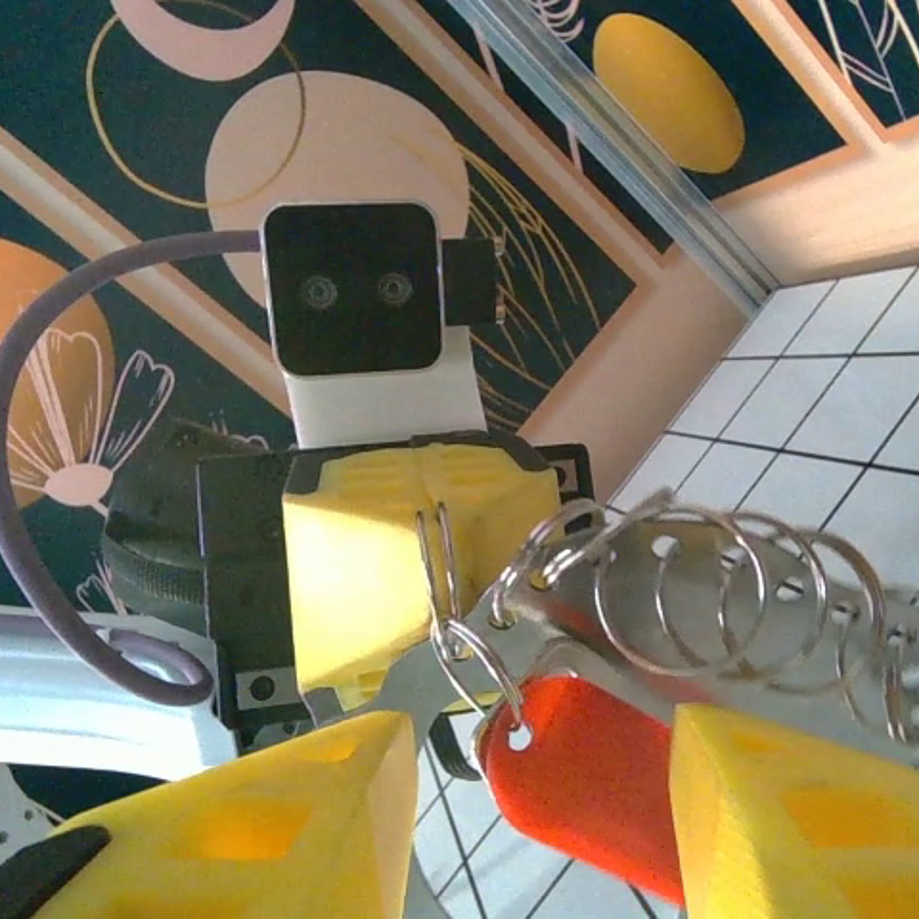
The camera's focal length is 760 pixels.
Q1. What's the distance between the gripper's fingertips and the red key, in inches?
A1. 1.3

